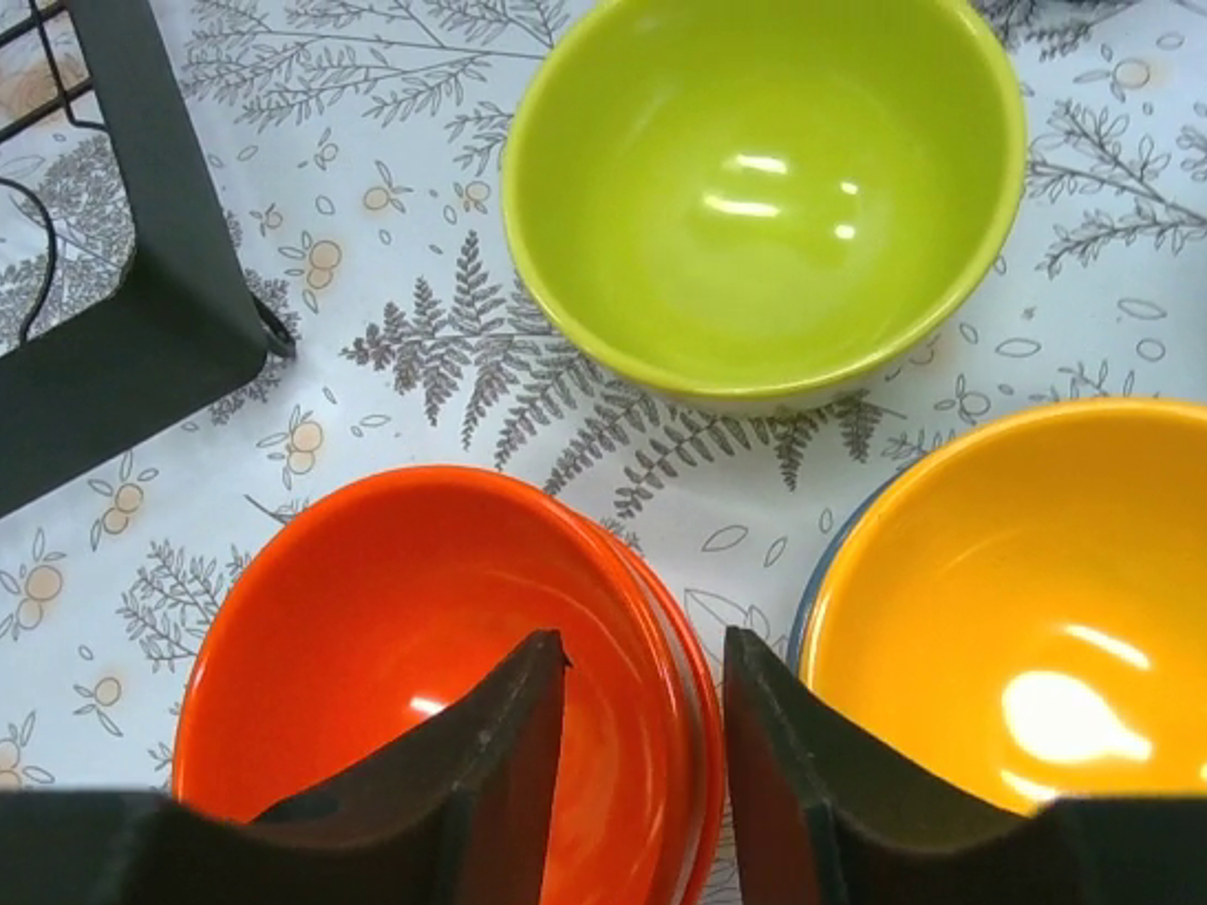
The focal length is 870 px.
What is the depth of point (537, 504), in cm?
15.5
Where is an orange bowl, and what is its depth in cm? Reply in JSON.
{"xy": [396, 590], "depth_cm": 19.4}
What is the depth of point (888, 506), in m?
0.16
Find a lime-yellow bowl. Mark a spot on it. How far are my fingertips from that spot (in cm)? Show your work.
Where the fingertips would meet: at (641, 651), depth ~ 14.9 cm
Lime-yellow bowl: at (760, 193), depth ~ 21.6 cm
Forward = object depth - fingertip depth = 21.6 - 14.9 = 6.7 cm
Right of the fingertips ~ 2.9 cm
Down from the fingertips ~ -10.6 cm
Straight-line distance = sqrt(forward**2 + right**2 + down**2) = sqrt(6.7**2 + 2.9**2 + (-10.6)**2) = 12.9 cm
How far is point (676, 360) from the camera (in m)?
0.20
